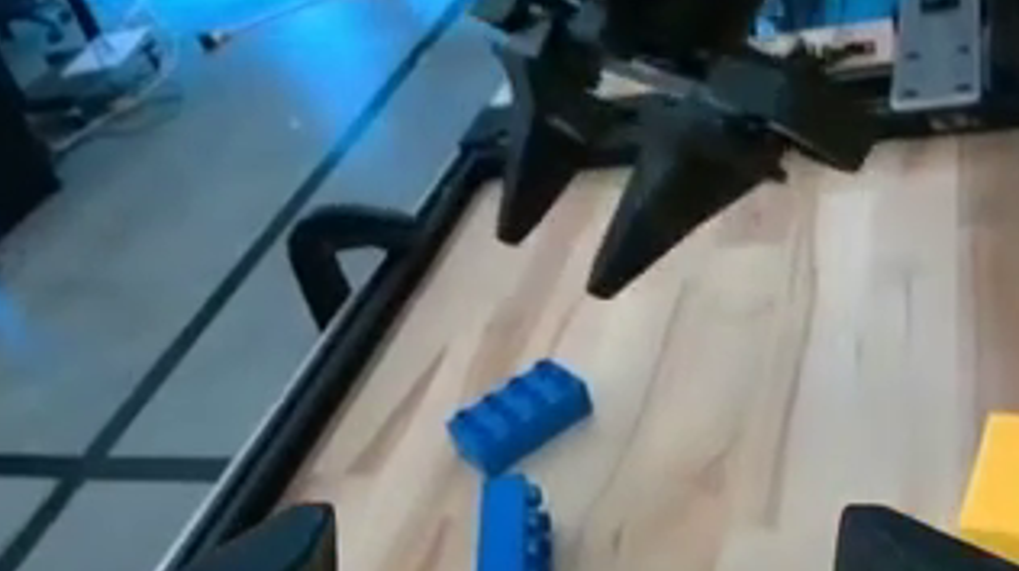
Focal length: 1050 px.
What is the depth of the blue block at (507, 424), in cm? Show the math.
Physical size ≈ 6.7 cm
Endpoints: (463, 452), (579, 381)
Size in the image = √((579 − 463)² + (452 − 381)²) = 136 px
Distance from the camera = focal length × physical size / size in the image = 1050 × 6.7 / 136 = 51.7 cm
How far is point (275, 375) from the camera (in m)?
2.432
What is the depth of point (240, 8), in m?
5.181
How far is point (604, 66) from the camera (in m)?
0.393
